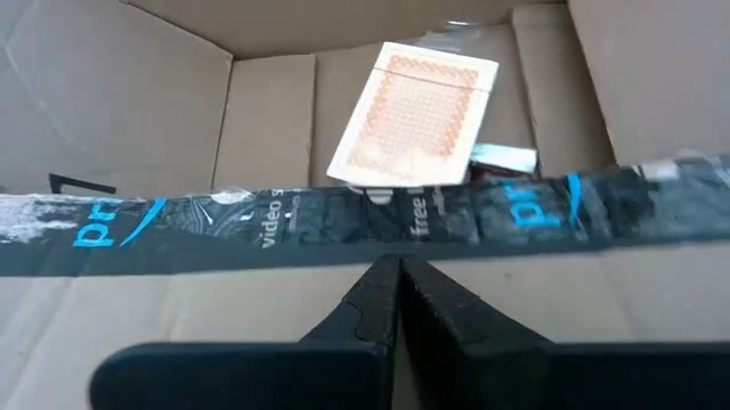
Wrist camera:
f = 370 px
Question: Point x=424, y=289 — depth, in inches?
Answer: 3 inches.

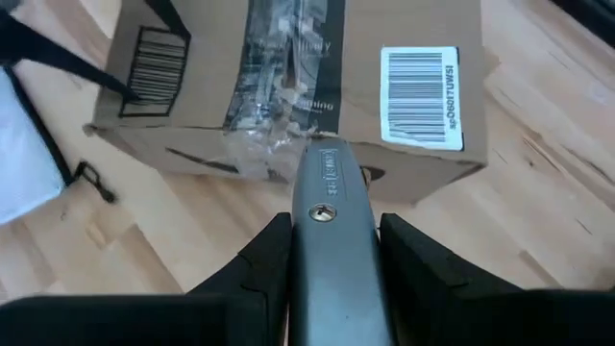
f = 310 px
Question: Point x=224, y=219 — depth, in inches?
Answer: 12 inches.

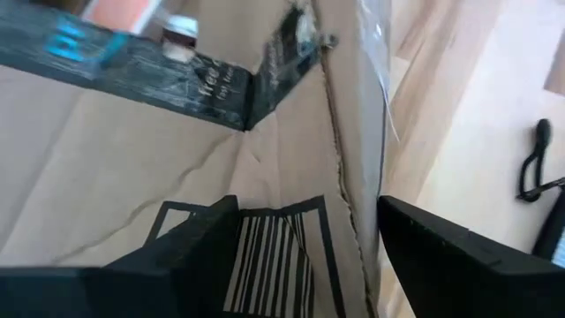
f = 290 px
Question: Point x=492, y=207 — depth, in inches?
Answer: 6 inches.

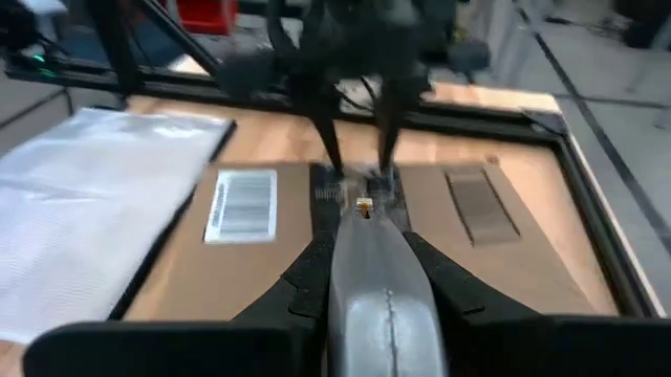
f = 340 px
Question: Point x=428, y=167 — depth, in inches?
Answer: 12 inches.

